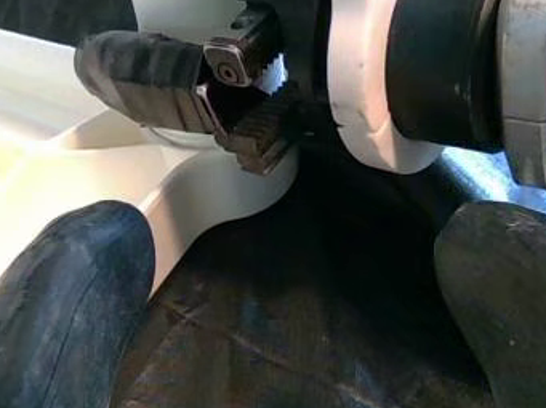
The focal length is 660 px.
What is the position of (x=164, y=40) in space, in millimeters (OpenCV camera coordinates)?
(-28, -42, 162)

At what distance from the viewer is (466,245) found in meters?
0.094

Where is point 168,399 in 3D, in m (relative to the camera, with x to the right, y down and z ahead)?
(-0.027, 0.050, 0.165)

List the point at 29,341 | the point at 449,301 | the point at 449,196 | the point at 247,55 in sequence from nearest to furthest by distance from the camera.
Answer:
the point at 29,341 → the point at 449,301 → the point at 247,55 → the point at 449,196

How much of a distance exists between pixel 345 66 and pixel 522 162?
0.039 m

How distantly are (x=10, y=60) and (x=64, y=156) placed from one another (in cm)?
7.2

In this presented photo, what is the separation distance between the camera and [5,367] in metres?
0.061

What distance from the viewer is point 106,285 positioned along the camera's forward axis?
0.080 m

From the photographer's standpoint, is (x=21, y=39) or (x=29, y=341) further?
(x=21, y=39)

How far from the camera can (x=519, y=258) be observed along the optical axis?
8.1cm

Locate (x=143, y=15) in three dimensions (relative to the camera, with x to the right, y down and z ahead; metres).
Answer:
(-0.037, -0.054, 0.180)

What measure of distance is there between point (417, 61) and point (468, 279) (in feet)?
0.161

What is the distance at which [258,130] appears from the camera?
15.5 cm

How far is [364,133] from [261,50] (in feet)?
0.098

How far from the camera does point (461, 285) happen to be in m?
0.096

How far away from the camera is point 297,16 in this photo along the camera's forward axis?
139 mm

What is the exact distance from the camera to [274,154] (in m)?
0.157

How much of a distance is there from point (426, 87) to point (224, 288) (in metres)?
0.088

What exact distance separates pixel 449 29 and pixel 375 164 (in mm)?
36

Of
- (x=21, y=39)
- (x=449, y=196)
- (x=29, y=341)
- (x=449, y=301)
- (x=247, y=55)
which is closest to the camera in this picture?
(x=29, y=341)

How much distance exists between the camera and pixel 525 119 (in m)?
0.119

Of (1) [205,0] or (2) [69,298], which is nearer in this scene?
(2) [69,298]
